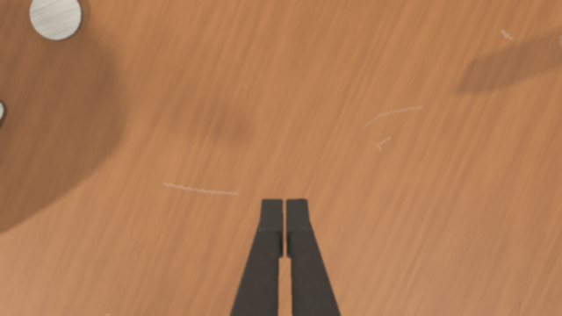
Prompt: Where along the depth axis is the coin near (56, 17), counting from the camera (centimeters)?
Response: 16.1 centimeters

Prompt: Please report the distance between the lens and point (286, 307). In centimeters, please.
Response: 17.1 centimeters

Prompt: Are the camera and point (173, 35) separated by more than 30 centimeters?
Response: no

